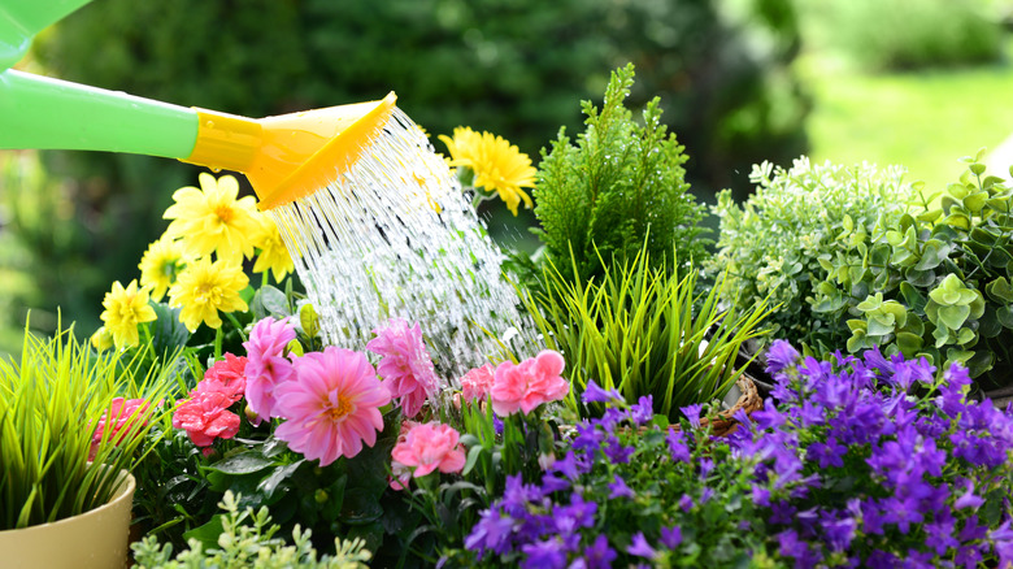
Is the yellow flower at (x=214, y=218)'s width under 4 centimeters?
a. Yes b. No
b.
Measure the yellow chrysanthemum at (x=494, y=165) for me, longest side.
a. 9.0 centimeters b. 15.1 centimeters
a.
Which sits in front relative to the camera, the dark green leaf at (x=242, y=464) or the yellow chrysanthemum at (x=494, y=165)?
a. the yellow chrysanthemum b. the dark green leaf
b.
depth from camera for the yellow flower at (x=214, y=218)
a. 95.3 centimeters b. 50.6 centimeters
a.
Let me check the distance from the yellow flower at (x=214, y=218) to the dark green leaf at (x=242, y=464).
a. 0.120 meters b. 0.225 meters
b.
